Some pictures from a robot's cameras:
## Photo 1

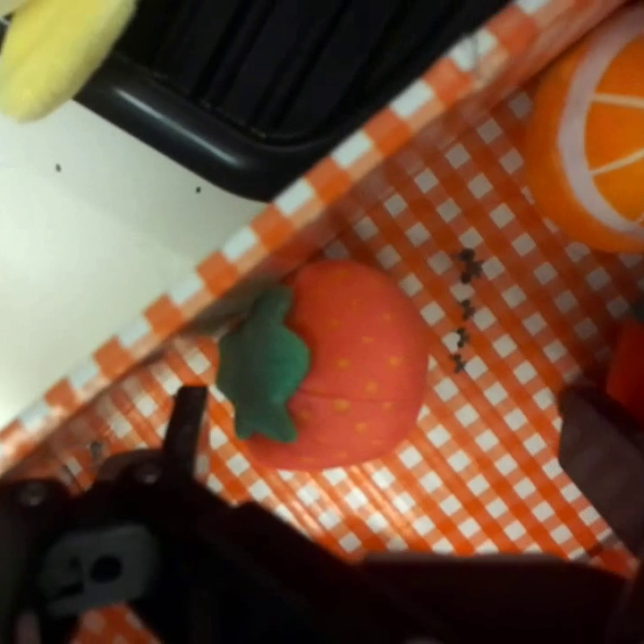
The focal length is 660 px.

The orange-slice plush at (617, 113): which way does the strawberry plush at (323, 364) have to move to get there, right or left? right
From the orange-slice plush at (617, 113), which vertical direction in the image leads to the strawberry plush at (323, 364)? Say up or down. down
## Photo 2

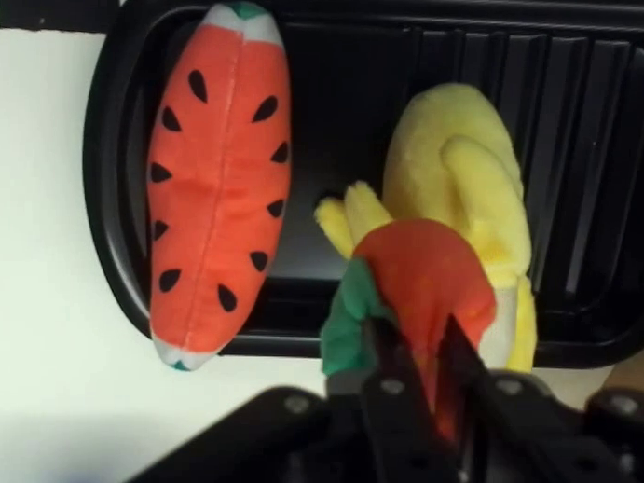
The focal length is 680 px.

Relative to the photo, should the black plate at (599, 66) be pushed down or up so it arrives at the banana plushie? down
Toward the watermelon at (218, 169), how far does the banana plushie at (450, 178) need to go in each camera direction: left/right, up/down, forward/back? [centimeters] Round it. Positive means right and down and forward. -8, -1, 1
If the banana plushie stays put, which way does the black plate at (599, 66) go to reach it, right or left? left
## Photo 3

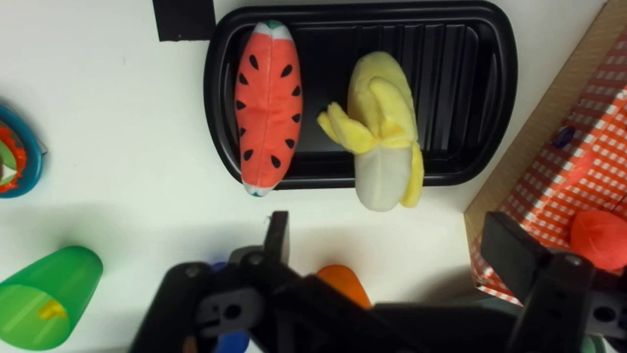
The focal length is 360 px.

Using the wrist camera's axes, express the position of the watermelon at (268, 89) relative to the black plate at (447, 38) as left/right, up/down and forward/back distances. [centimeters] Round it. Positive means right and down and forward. -15, 5, -3
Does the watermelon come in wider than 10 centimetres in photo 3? No
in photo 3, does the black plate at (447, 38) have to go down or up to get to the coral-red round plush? down
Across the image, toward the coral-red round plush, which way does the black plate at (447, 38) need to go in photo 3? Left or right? right
